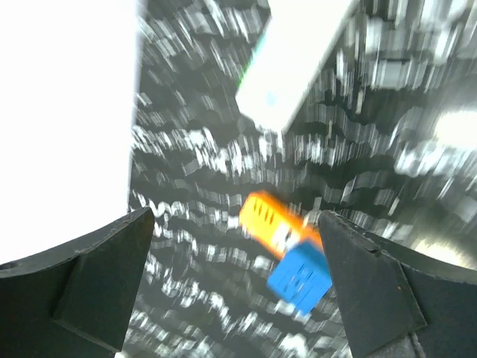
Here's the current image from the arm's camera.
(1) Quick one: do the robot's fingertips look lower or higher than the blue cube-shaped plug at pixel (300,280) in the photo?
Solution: higher
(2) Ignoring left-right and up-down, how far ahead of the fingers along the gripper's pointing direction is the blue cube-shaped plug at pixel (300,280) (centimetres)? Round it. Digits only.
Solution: 5
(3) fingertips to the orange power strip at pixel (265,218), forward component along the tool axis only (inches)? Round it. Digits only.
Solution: 6
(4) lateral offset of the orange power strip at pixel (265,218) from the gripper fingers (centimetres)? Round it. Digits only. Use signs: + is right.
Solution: +4
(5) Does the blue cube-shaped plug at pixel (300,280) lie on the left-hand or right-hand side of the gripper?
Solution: right
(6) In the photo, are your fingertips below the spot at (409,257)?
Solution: no
